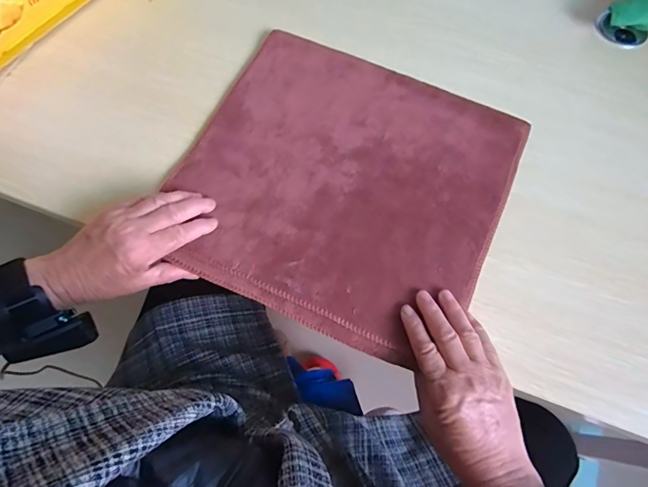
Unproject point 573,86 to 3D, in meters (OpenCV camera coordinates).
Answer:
(0.317, -0.199, 0.498)

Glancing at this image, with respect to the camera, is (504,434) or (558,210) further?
(558,210)

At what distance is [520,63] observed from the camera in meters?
0.512

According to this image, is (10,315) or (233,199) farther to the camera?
(233,199)

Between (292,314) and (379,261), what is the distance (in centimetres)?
10.0

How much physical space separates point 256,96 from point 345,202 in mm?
175

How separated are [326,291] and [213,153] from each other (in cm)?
20.1

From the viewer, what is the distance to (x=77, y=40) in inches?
19.96

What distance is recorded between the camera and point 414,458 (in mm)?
468

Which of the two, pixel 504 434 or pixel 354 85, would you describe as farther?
pixel 354 85

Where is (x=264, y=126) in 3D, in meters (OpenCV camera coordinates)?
(-0.068, -0.134, 0.451)

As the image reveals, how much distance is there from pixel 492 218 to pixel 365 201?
0.135 metres

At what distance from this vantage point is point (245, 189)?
1.365 feet

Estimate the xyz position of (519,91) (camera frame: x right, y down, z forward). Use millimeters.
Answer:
(241, -186, 482)

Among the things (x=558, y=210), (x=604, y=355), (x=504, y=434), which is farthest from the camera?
(x=558, y=210)

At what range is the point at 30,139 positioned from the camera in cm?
44.5

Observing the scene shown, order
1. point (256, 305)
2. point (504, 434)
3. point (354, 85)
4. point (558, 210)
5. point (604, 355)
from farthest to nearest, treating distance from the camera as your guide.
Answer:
point (256, 305) → point (354, 85) → point (558, 210) → point (604, 355) → point (504, 434)

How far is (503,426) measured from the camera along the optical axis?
0.317 m

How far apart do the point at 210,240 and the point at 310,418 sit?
8.24 inches

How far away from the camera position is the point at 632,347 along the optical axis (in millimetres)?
380

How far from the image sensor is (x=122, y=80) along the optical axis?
48.9 centimetres

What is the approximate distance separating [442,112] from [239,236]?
278 millimetres

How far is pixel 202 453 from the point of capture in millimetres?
203
